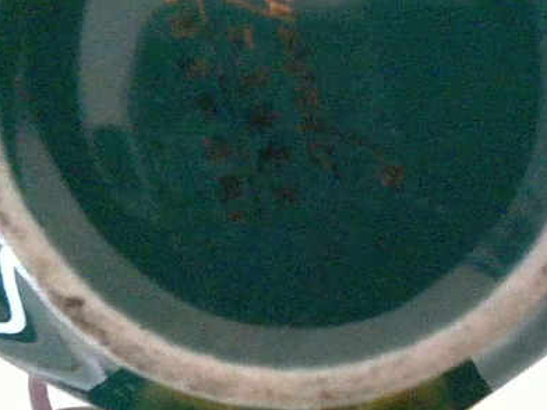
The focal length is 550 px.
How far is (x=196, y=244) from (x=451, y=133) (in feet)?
0.106

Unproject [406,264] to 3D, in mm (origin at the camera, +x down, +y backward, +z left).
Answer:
(7, -63, -16)

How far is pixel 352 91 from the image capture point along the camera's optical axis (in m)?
0.063

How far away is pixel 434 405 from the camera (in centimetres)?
5.9

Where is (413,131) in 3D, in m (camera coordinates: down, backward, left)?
(-0.008, -0.063, -0.016)

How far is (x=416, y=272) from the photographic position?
2.47 inches

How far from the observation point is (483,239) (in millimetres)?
62

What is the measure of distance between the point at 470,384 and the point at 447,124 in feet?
0.096

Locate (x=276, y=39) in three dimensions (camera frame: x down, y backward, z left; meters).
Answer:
(-0.019, -0.063, 0.000)

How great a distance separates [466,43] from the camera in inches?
2.44

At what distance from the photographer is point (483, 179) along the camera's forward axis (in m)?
0.062

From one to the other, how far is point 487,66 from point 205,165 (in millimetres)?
34

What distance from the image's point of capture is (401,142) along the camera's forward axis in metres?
0.063

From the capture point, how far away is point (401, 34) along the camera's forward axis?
2.45 inches

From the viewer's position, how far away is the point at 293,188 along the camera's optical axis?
0.211ft
